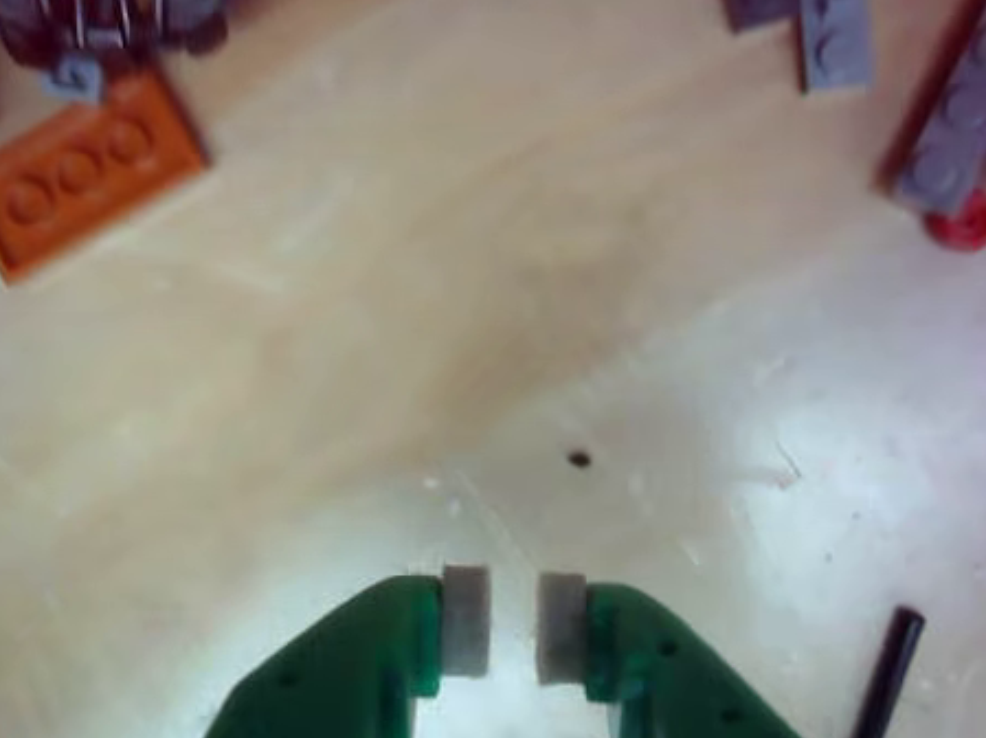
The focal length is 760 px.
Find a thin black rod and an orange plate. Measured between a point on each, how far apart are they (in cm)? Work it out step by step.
Thin black rod: at (883, 692), depth ≈ 18.2 cm
Orange plate: at (84, 172), depth ≈ 18.6 cm
Gap in the image plane ≈ 22.9 cm
Depth gap = 18.6 − 18.2 = 0.4 cm
Total distance = √(gap in the image plane² + depth gap²) = √(22.9² + 0.4²) = 22.9 cm
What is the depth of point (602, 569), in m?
0.185
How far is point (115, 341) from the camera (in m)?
0.193
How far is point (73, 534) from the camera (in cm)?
19.8
